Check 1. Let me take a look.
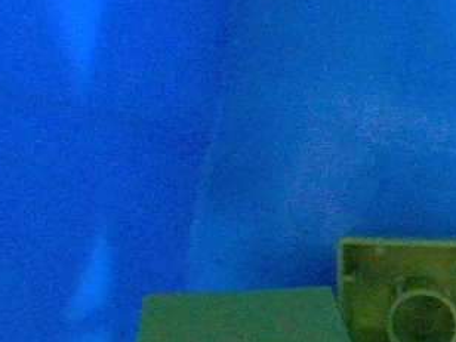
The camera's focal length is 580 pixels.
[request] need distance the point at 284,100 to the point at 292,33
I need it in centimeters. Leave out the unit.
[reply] 1.4
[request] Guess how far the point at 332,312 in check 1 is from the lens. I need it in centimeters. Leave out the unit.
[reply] 8.8
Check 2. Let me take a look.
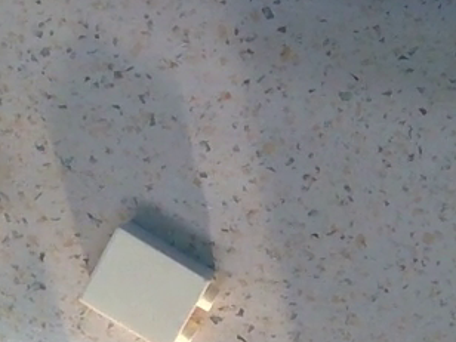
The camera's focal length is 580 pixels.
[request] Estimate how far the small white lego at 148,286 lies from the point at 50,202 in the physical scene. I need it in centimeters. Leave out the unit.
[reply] 5.3
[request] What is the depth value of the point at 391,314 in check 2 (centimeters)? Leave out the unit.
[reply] 20.8
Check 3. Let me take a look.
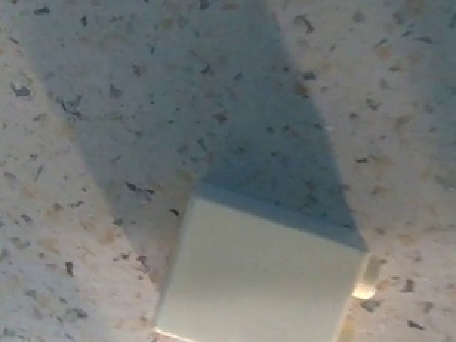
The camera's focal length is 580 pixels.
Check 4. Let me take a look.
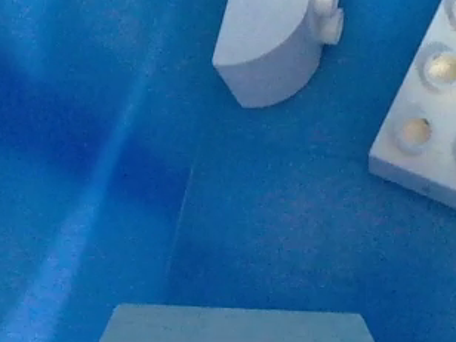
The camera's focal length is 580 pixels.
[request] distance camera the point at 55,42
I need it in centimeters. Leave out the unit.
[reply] 10.1
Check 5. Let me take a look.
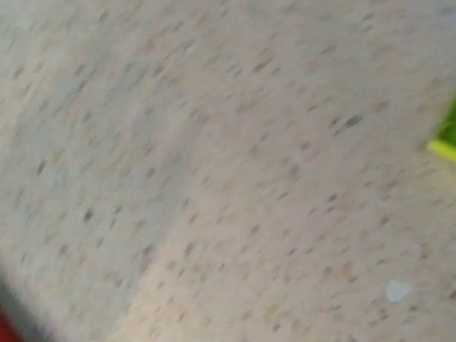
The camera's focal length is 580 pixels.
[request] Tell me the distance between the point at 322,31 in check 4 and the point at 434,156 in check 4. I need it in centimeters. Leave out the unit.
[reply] 4.4
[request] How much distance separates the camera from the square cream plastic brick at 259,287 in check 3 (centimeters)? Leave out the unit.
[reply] 11.8
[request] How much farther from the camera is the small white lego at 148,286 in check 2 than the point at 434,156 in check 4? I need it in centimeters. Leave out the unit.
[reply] 7.0
